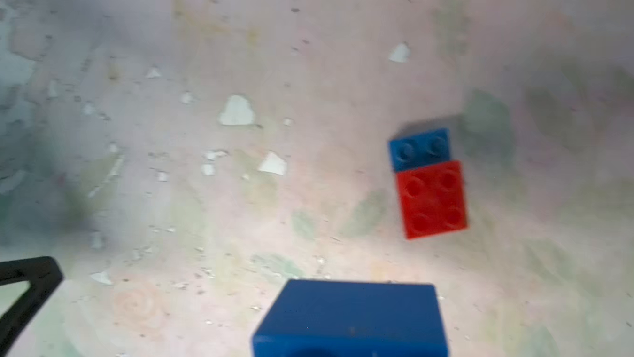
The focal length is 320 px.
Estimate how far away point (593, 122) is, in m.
0.180
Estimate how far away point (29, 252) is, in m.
0.219
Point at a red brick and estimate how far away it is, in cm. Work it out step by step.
Location: (433, 200)
Opposite edges: (400, 206), (463, 193)
Apparent size = √((463 − 400)² + (206 − 193)²) = 64 px
Actual size ≈ 3.1 cm
Depth = focal length × actual size ÷ apparent size = 320 × 3.1 ÷ 64 = 15.5 cm
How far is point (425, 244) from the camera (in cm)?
19.8
